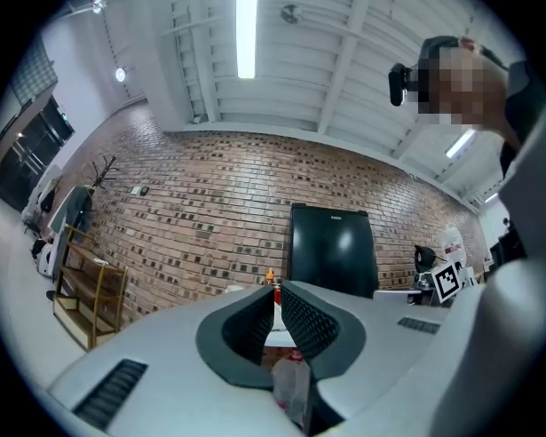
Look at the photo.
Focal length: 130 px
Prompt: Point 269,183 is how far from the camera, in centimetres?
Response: Around 117.5 cm.

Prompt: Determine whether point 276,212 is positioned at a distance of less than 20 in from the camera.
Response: No.

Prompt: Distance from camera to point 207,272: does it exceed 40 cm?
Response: Yes.

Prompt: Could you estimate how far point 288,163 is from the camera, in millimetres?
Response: Around 1309 mm.

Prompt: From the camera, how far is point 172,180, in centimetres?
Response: Around 110.5 cm.

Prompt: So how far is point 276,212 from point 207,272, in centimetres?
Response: Around 66.5 cm.

